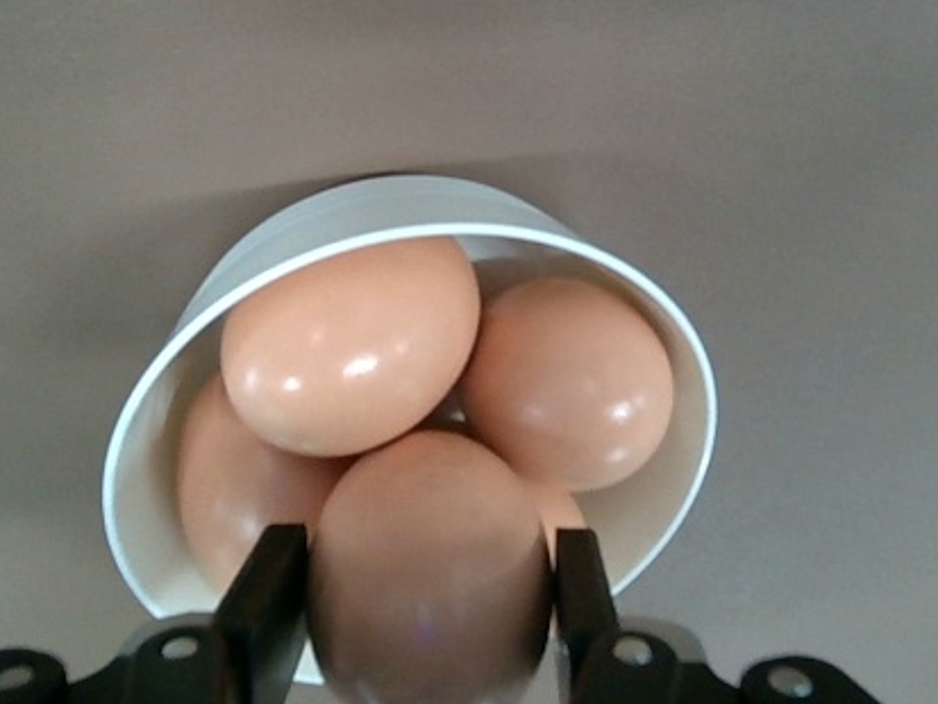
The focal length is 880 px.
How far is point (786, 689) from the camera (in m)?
0.105
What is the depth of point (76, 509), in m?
0.210
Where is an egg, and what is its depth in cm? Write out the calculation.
Location: (337, 355)
Opposite edges: (229, 399), (477, 304)
Size in the image = sqrt((477 - 229)**2 + (399 - 304)**2) = 266 px
Physical size ~ 4.6 cm
Distance from the camera = focal length * physical size / size in the image = 880 * 4.6 / 266 = 15.2 cm
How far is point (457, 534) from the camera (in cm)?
14.1
